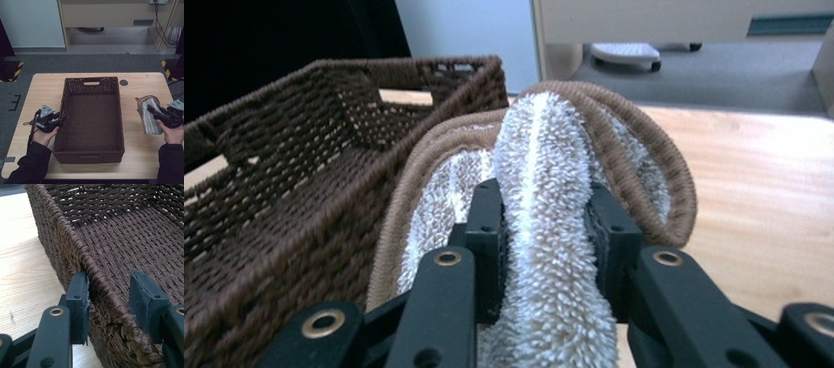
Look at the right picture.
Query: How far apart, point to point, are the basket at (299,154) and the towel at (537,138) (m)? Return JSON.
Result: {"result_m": 0.381}
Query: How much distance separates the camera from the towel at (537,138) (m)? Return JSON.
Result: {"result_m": 0.101}
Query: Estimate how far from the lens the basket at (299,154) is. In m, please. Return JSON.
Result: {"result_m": 0.386}
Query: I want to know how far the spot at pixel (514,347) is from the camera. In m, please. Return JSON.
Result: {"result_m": 0.072}
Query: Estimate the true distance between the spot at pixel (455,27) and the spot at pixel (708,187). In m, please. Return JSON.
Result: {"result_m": 1.574}
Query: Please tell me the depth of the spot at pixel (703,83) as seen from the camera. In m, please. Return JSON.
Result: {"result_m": 1.633}
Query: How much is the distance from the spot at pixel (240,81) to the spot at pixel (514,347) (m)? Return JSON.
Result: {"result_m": 1.496}
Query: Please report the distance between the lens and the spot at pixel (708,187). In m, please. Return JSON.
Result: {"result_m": 0.304}
